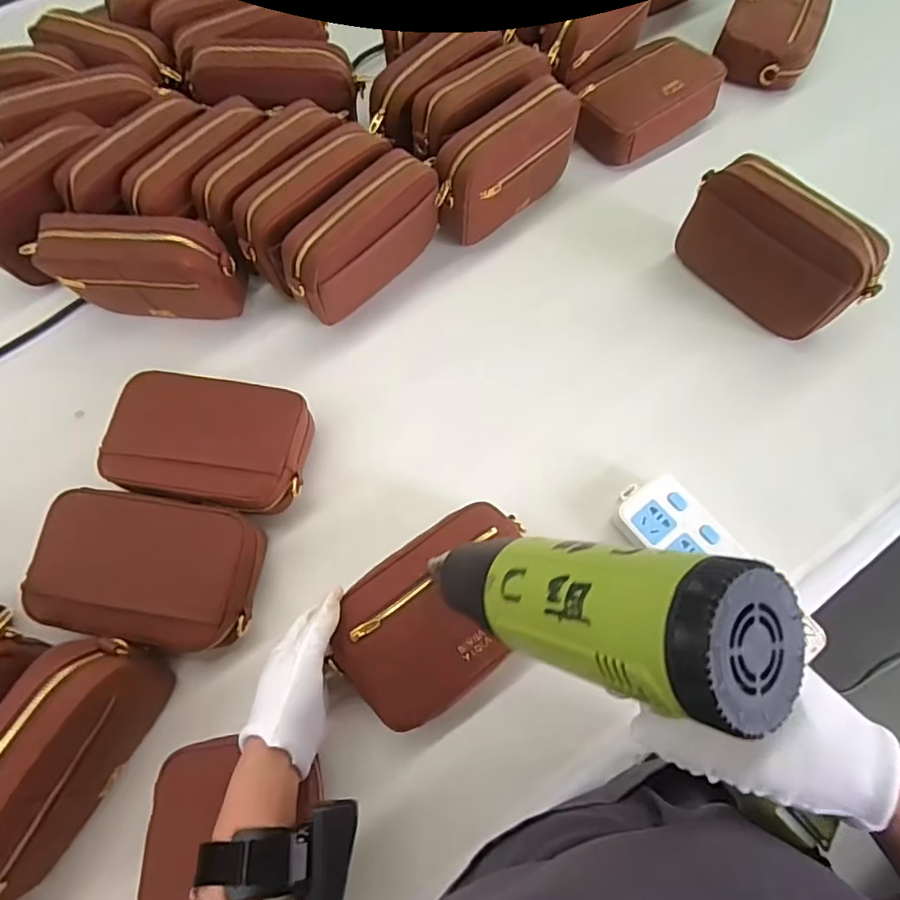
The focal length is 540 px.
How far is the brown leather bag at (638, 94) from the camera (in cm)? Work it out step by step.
Edge pixels: (576, 140), (716, 57)
Physical size ≈ 21.7 cm
Apparent size = √((716 − 576)² + (140 − 57)²) = 163 px
Depth = focal length × physical size / apparent size = 540 × 21.7 / 163 = 71.9 cm
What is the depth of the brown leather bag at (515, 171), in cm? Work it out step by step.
Edge pixels: (438, 210), (579, 106)
Physical size ≈ 20.9 cm
Apparent size = √((579 − 438)² + (210 − 106)²) = 175 px
Depth = focal length × physical size / apparent size = 540 × 20.9 / 175 = 64.5 cm
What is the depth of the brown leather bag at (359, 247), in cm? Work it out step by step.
Edge pixels: (291, 294), (437, 176)
Physical size ≈ 21.1 cm
Apparent size = √((437 − 291)² + (294 − 176)²) = 188 px
Depth = focal length × physical size / apparent size = 540 × 21.1 / 188 = 60.6 cm
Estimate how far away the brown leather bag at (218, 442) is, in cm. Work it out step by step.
Edge pixels: (109, 421), (307, 458)
Physical size ≈ 20.9 cm
Apparent size = √((307 − 109)² + (458 − 421)²) = 201 px
Depth = focal length × physical size / apparent size = 540 × 20.9 / 201 = 56.1 cm
